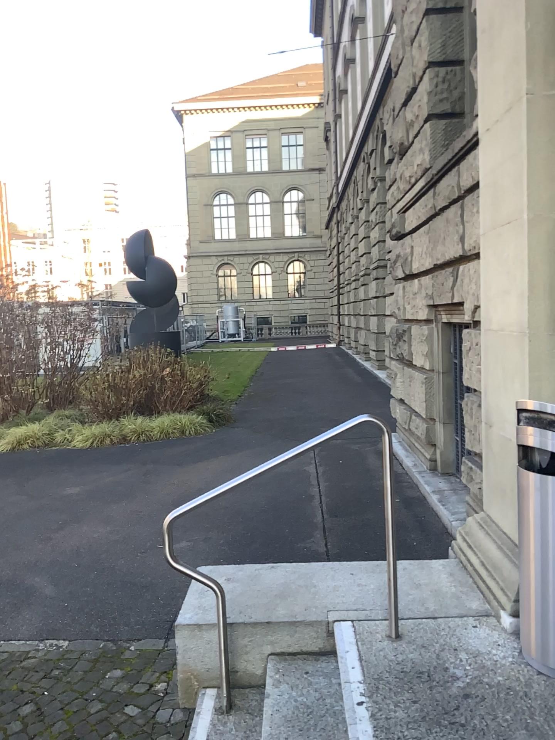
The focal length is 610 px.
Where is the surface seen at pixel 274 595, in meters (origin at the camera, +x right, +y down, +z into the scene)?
(-0.01, 1.14, 3.00)

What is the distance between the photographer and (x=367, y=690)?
7.54 ft

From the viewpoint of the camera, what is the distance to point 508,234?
282cm

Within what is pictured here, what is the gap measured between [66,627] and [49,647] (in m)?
0.22

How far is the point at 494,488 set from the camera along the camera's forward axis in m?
3.04

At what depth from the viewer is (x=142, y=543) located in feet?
16.0

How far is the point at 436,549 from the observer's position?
4531mm

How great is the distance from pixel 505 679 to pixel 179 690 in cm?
153

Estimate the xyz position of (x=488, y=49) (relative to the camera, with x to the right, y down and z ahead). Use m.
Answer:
(1.09, -1.60, 3.14)

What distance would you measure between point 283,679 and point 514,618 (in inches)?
40.6

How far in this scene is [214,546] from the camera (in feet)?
16.1

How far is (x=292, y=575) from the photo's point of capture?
10.5 feet

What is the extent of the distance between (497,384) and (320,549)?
221cm

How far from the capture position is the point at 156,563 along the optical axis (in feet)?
14.8

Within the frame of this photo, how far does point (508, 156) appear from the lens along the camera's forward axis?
275 cm

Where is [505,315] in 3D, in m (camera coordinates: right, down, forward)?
(1.09, -0.22, 2.90)

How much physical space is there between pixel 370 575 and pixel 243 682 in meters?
0.82
